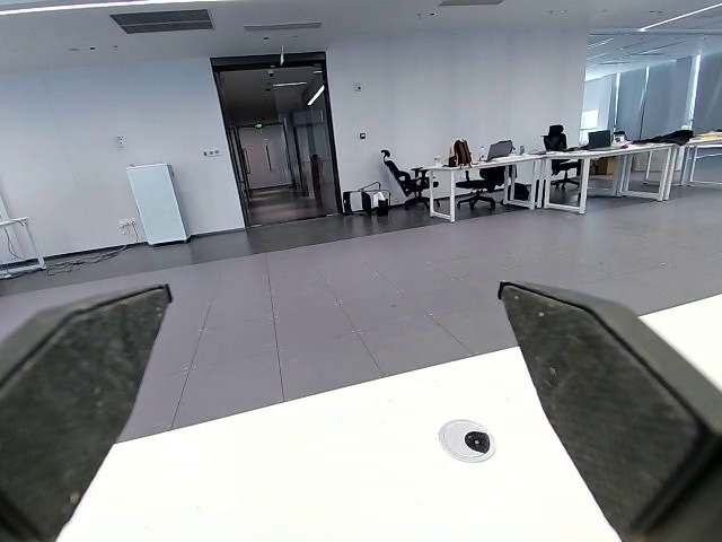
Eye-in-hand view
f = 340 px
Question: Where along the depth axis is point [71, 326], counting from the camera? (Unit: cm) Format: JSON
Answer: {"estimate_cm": 6.3}

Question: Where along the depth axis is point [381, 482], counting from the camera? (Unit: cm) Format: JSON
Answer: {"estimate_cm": 35.2}

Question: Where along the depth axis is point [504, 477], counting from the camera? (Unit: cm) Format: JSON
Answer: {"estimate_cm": 34.8}

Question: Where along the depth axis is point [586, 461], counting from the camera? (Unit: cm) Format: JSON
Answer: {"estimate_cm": 6.6}

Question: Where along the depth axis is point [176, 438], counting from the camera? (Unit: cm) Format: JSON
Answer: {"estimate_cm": 43.7}

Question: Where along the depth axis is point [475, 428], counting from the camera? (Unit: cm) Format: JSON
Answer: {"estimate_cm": 41.1}

